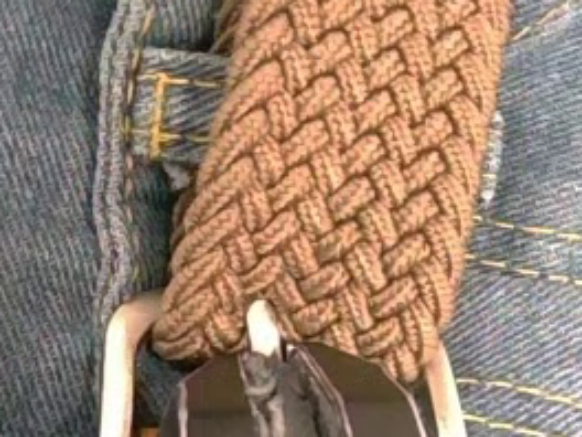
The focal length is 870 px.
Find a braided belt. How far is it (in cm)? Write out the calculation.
Pixel: (358, 65)
Opposite edges: (228, 63), (491, 116)
Span in pixels = √((491 - 228)² + (116 - 63)²) = 268 px
Actual span ≈ 3.0 cm
Depth = focal length · actual span / span in pixels = 870 · 3.0 / 268 = 9.7 cm
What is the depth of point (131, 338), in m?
0.099
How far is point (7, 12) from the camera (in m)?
0.114
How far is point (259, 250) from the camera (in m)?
0.095
